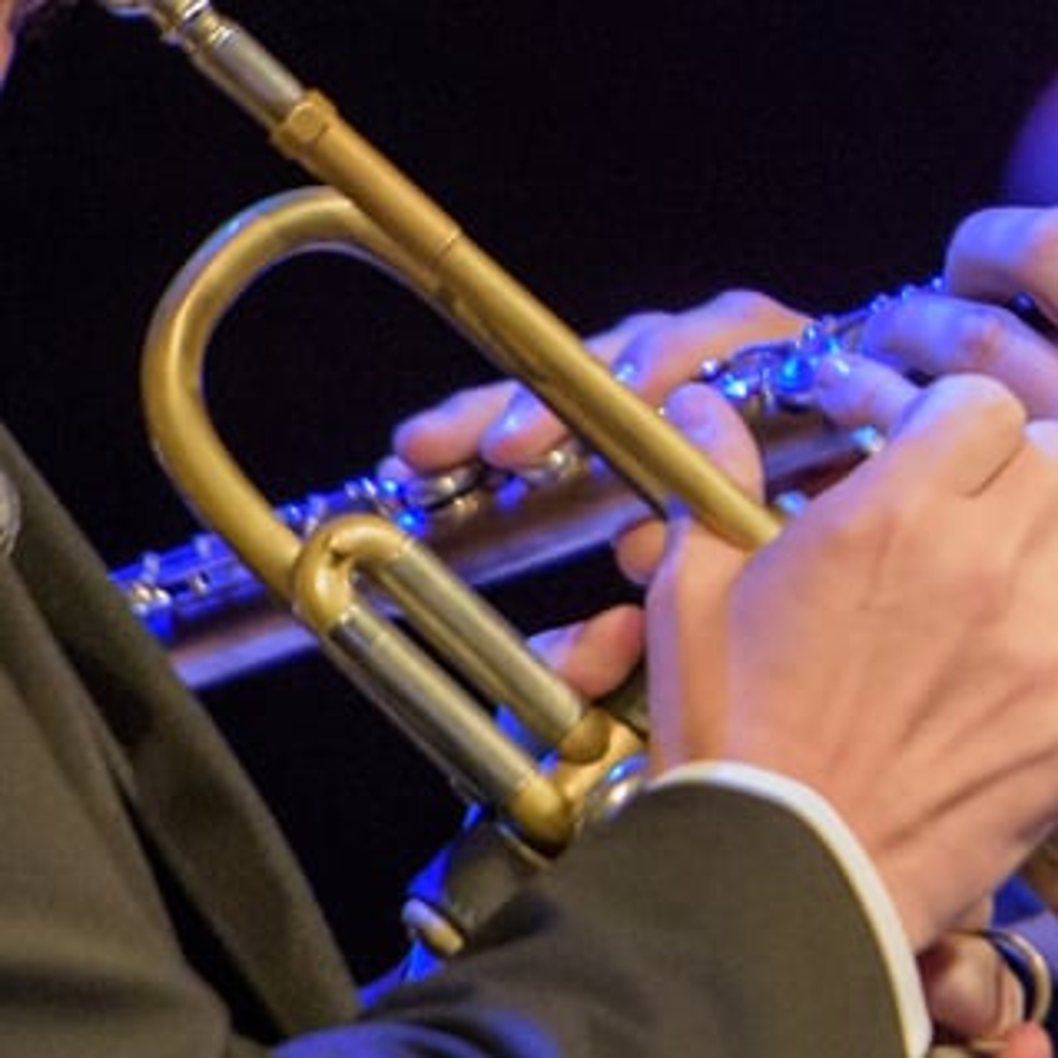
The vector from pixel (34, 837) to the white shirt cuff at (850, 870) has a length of 18.9 cm.
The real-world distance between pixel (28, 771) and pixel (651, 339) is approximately 40.8 cm.
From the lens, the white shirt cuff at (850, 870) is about 111.9 cm away.
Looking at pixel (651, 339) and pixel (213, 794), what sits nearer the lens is pixel (213, 794).
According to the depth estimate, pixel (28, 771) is 104.8 cm from the camera.
